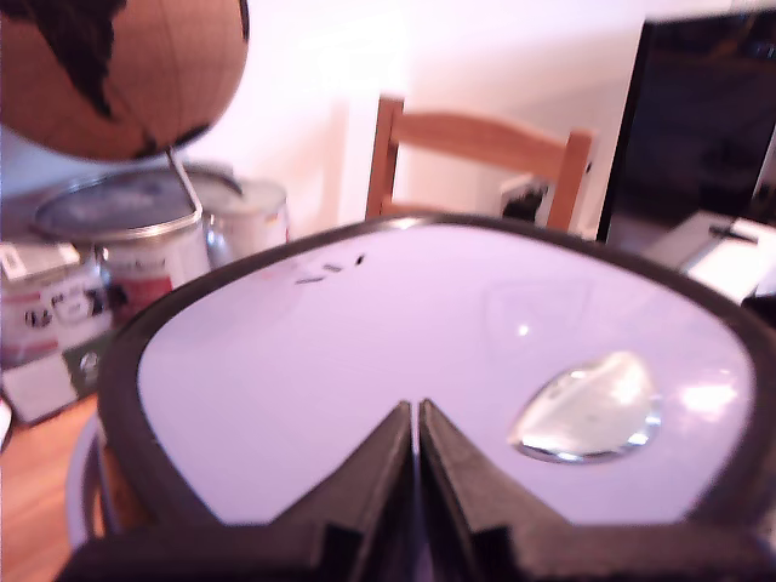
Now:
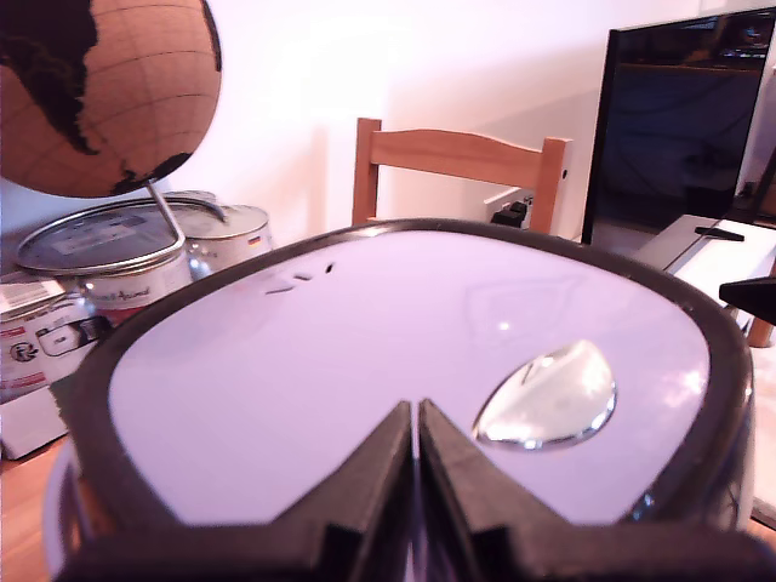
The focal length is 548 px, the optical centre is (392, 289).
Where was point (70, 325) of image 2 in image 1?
[85, 293]
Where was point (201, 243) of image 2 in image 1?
[219, 216]
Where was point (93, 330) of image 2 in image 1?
[107, 299]
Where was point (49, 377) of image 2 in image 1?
[61, 343]
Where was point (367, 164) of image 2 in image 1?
[387, 145]
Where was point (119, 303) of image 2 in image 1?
[134, 274]
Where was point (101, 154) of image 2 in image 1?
[123, 120]
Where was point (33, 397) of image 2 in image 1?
[45, 362]
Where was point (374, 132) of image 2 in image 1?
[395, 113]
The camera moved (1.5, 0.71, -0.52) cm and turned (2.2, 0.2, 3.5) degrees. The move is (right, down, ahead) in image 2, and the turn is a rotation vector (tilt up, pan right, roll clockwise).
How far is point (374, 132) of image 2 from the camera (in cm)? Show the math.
Match in image 1: (395, 113)
Lens distortion: small
Corrected for the turn = (395, 113) rotated by (-2.2, -0.2, -3.5) degrees = (383, 136)
Disparity in x = 383 - 374 = 9 px, too small to triangulate
Depth by eye: about 84.9 cm
